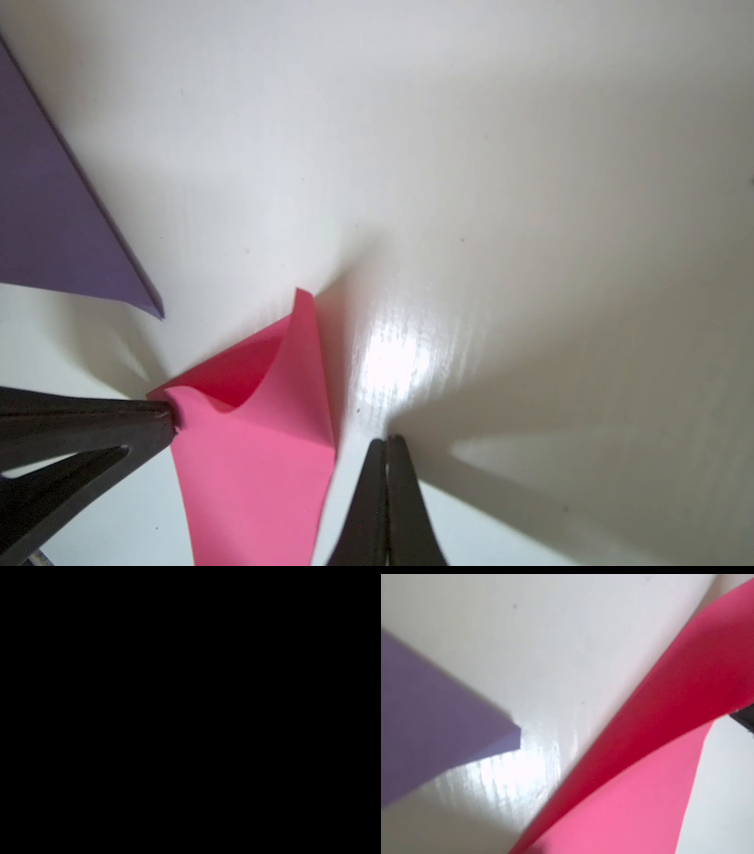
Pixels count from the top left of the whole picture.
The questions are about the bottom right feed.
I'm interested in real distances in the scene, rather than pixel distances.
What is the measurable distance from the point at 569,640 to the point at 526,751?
31mm

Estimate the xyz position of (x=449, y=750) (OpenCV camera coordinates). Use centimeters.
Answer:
(-2.9, 0.8, 6.8)

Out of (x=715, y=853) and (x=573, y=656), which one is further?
(x=715, y=853)

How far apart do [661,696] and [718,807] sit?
102mm

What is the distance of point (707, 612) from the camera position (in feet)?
0.338

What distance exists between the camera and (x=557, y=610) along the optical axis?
7.2cm

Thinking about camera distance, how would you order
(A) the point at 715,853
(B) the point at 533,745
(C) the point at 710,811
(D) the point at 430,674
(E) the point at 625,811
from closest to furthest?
1. (D) the point at 430,674
2. (B) the point at 533,745
3. (E) the point at 625,811
4. (C) the point at 710,811
5. (A) the point at 715,853

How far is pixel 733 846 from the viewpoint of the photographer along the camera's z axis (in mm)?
204

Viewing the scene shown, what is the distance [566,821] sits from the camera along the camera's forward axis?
9.5 centimetres

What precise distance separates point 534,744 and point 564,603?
0.036 meters

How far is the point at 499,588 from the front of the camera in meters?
0.062

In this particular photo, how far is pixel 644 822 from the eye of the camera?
0.124 m

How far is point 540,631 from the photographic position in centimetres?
7.1

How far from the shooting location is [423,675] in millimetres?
59

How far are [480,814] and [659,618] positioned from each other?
7.7cm

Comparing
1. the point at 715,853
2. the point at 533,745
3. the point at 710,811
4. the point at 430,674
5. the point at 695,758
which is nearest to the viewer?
the point at 430,674

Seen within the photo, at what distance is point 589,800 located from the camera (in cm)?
9.7

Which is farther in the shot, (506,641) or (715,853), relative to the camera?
(715,853)

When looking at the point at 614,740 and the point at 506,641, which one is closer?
the point at 506,641

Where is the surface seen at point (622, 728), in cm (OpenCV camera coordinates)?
(1.7, 0.4, 9.7)

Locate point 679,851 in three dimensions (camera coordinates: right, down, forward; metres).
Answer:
(0.058, 0.067, 0.159)

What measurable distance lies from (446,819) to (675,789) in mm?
96

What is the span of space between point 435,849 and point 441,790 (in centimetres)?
1.7
